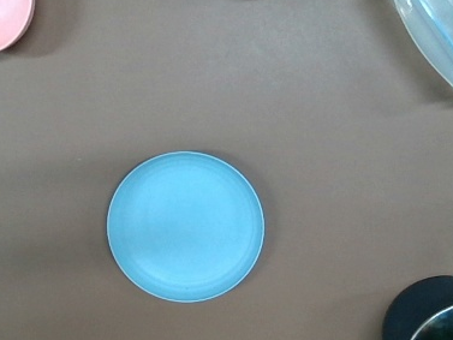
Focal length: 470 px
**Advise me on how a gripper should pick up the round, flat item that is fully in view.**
Grip it by its rim and keep it level while lifting.

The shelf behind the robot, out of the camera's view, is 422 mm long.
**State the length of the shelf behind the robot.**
The shelf behind the robot is 422 mm long.

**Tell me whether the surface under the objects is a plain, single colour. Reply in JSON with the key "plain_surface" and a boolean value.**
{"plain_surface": true}

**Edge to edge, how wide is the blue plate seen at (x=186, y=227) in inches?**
8.0 inches.

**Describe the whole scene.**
A round blue plate lies on a plain grey-brown surface. Three other objects are cut off by the edges of the photo: a pink rounded one at the top left, a clear, light bluish one at the top right, and a dark one with a shiny part at the bottom right.

